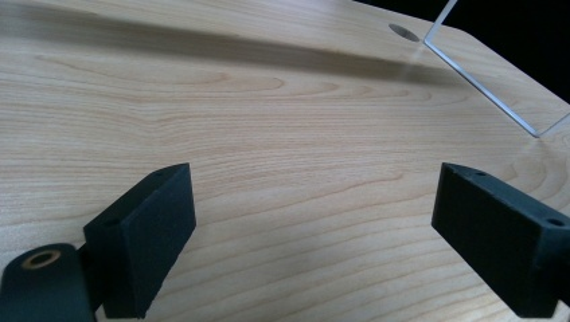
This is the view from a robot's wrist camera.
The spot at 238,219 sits 17 centimeters from the camera.
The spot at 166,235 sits 8 centimeters from the camera.
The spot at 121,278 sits 6 centimeters from the camera.
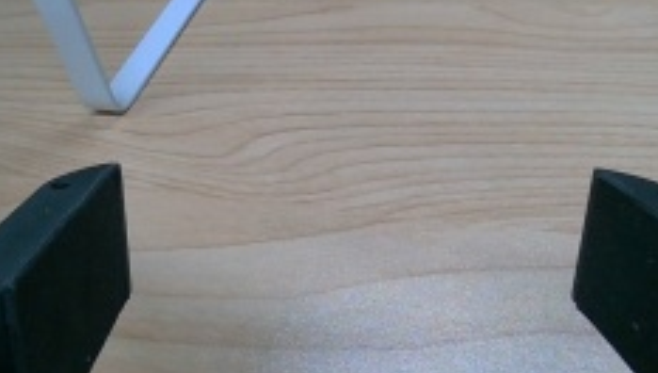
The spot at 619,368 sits 15 centimeters from the camera.
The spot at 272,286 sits 18 centimeters from the camera.
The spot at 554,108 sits 22 centimeters from the camera.
